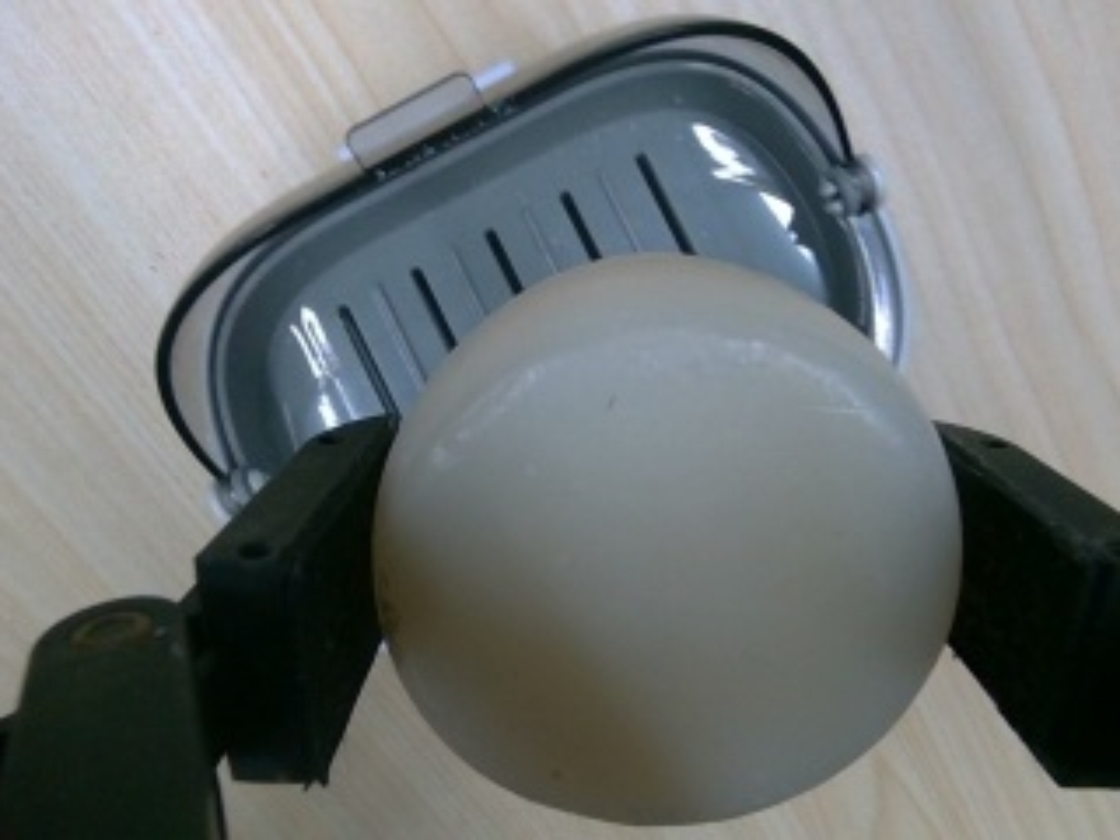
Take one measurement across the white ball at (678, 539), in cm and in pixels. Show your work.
Real size ~ 6.3 cm
Opposite edges: (376, 539), (957, 539)
Size in the image = 957 - 376 = 581 px
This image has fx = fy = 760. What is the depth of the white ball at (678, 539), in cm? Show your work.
Depth = focal length * real size / size in the image = 760 * 6.3 / 581 = 8.2 cm
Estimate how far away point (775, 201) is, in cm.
17.2
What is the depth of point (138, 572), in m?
0.19
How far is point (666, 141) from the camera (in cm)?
16.5
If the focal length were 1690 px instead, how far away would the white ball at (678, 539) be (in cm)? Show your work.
Depth = focal length * real size / size in the image = 1690 * 6.3 / 581 = 18.3 cm
